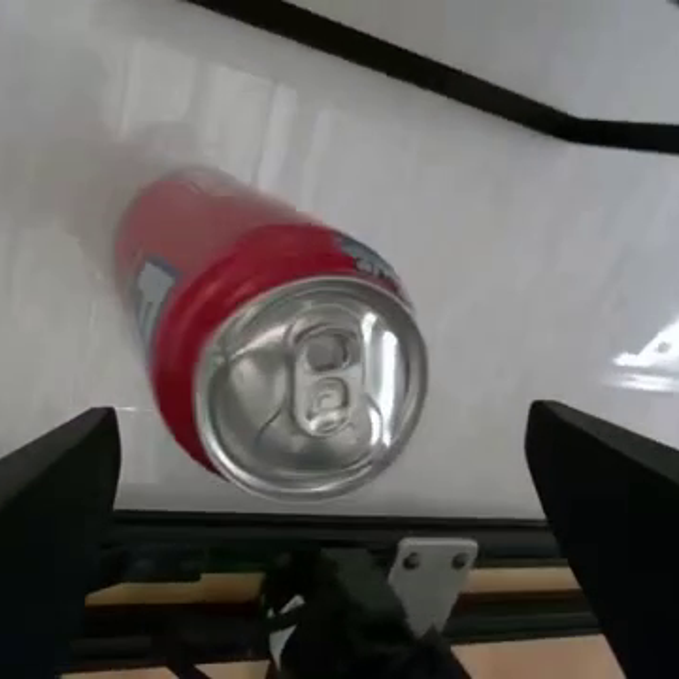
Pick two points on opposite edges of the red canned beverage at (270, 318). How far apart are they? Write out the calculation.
True size ≈ 5.7 cm
Endpoints: (199, 461), (318, 223)
Size in the image = √((318 − 199)² + (461 − 223)²) = 266 px
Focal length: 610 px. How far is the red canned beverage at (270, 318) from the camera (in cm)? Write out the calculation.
Distance = focal length × true size / size in the image = 610 × 5.7 / 266 = 13.1 cm
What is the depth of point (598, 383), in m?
0.326
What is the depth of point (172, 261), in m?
0.149
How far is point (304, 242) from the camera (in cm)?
12.9
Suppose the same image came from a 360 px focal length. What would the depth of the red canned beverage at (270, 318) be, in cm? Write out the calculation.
Distance = focal length × true size / size in the image = 360 × 5.7 / 266 = 7.7 cm
